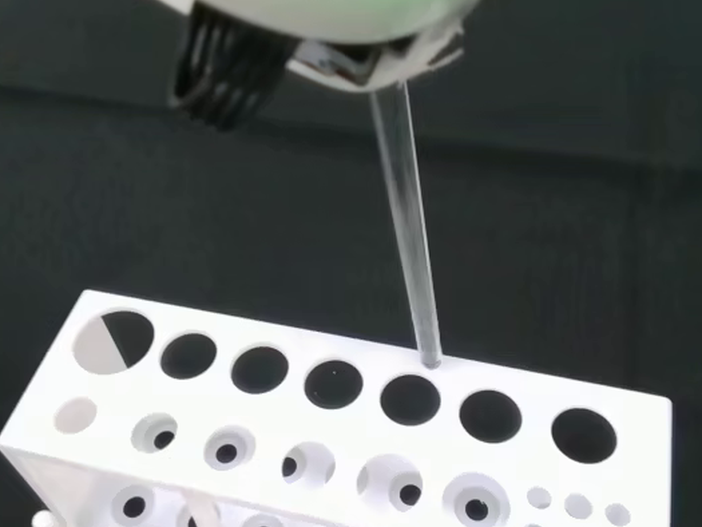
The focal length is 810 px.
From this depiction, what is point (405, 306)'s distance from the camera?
430mm

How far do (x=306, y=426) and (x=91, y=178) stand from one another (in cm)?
28.1

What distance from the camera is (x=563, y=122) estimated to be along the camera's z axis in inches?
20.14

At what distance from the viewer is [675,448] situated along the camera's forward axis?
373 mm

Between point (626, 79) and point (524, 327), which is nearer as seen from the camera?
point (524, 327)

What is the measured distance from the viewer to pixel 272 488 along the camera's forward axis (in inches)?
11.00

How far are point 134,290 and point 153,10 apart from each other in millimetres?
268

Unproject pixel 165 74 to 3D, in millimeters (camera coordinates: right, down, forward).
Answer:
(-129, -132, 566)

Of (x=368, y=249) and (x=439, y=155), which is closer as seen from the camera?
(x=368, y=249)

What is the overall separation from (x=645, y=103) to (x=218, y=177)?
27.2cm

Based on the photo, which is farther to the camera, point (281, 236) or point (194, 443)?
point (281, 236)

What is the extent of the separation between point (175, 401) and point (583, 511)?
14.7 centimetres

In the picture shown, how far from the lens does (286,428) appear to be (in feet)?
0.96

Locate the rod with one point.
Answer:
(407,237)

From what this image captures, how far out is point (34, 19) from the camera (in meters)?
0.62

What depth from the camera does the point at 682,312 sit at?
0.42 m

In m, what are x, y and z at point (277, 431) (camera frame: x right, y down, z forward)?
(-0.026, 0.060, 0.293)

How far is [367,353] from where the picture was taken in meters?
0.31
